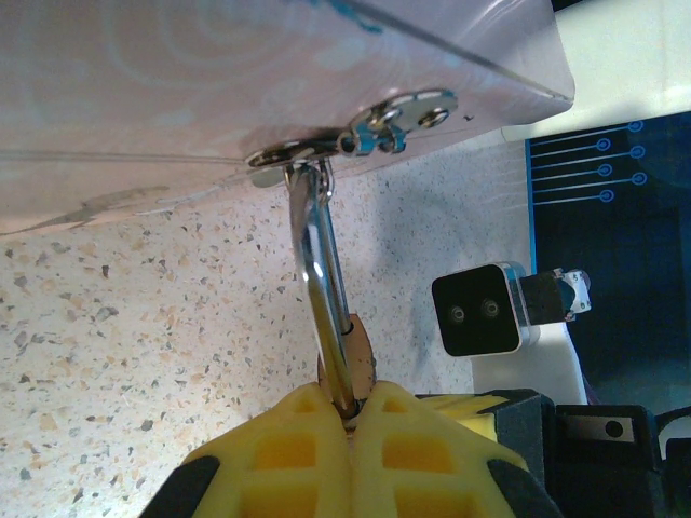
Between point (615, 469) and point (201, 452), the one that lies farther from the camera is point (615, 469).
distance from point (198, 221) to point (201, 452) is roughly 9.6 cm
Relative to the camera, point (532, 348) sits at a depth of 19.7 cm.
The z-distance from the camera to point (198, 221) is 14.5 cm.
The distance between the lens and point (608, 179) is 58.5 cm.
